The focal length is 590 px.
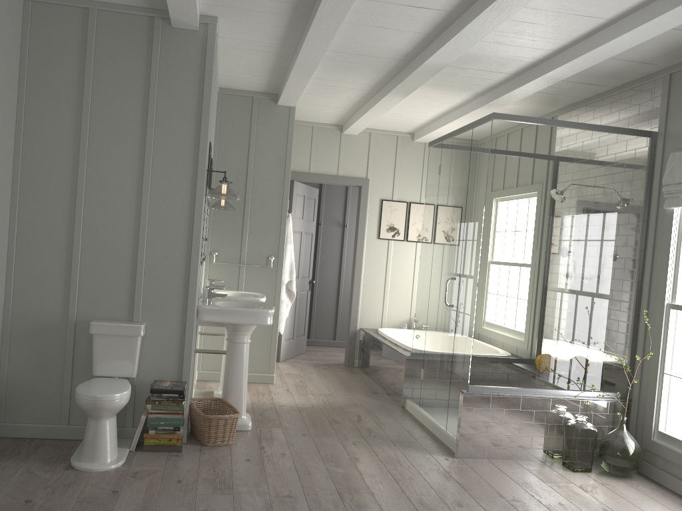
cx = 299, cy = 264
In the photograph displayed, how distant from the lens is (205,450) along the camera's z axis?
12.4ft

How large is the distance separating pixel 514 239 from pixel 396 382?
1.96m

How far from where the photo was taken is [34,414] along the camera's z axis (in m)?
3.74

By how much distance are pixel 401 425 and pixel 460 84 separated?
2.81 metres

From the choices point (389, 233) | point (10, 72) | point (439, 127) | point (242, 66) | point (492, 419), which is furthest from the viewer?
point (389, 233)

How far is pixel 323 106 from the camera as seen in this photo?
5.96m

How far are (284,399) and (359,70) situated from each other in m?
2.84

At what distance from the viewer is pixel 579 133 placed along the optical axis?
13.4 feet

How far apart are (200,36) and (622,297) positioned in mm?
3397

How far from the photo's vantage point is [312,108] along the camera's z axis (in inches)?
238

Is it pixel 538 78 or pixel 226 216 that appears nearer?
pixel 538 78

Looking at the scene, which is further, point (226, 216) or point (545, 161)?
point (226, 216)

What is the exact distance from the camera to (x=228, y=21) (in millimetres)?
3843

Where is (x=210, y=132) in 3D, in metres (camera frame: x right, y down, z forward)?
(-0.64, -0.95, 4.21)

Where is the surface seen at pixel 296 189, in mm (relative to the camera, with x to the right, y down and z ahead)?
(-42, -873, 6803)

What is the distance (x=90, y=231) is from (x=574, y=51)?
10.8 feet

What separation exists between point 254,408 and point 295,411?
34 cm

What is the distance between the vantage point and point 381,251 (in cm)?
688

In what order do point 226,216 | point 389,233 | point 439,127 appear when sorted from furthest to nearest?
point 389,233, point 439,127, point 226,216

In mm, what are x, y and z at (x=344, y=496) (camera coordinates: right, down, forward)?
(246, 1277, 3247)

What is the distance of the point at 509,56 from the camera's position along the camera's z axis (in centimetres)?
407

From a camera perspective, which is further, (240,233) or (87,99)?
(240,233)

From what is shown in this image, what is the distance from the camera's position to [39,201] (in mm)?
3695
